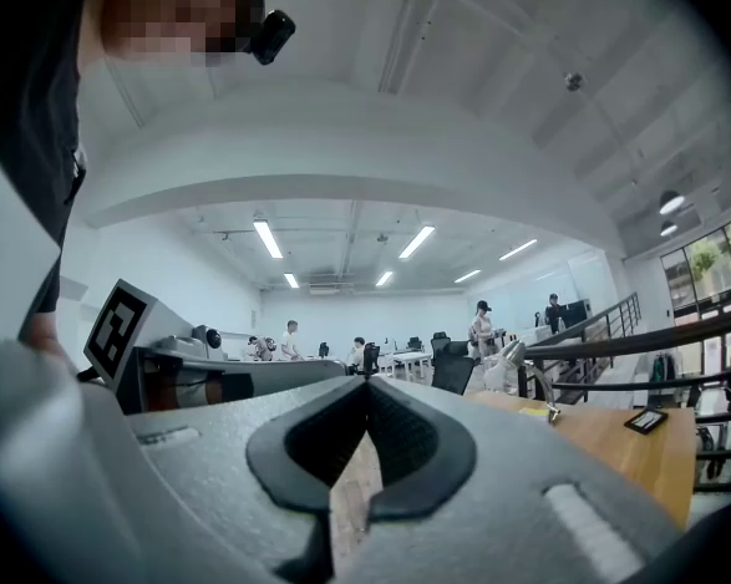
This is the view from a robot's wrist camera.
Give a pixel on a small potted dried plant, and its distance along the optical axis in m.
I can't find the small potted dried plant in this picture.
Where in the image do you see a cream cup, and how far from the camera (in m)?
This image doesn't seem to have a cream cup in it.
